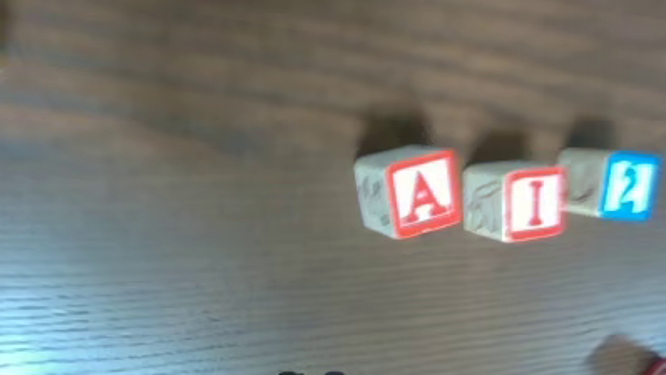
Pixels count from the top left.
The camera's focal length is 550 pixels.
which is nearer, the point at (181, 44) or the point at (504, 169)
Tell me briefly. The point at (181, 44), I think.
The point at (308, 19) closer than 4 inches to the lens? No
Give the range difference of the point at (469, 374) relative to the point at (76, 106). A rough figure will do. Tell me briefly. Something like 3 inches.
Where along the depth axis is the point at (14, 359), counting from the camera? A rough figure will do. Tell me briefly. Roughly 8 inches from the viewpoint.
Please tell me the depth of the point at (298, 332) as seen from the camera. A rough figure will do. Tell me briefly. About 9 inches from the camera.
